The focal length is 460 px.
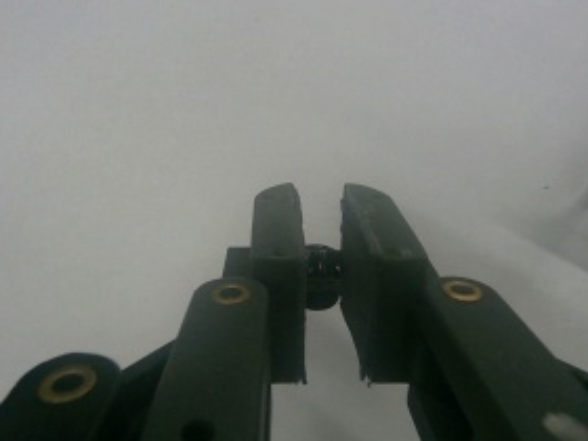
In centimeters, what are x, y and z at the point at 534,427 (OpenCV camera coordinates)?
(2.6, 2.2, 4.8)

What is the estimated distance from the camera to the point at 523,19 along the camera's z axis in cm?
18.5

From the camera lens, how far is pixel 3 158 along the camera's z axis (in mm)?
186

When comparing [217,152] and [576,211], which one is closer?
[576,211]

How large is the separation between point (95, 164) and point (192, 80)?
0.053m

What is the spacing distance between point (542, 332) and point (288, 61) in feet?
0.448

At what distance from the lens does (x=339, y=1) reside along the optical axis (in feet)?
0.679

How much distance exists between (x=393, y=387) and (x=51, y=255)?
0.122 m

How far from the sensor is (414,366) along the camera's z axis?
0.079 m

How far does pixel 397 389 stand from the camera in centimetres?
11.9

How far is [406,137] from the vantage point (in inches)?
6.36

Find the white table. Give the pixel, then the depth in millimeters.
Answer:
(53,133), 189 millimeters

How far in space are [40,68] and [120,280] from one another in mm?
129

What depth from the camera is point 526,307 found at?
0.413 feet

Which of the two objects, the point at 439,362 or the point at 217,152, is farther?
the point at 217,152

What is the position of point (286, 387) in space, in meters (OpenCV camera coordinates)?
(-0.002, 0.046, 0.124)

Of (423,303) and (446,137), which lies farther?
(446,137)

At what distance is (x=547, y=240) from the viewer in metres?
0.135
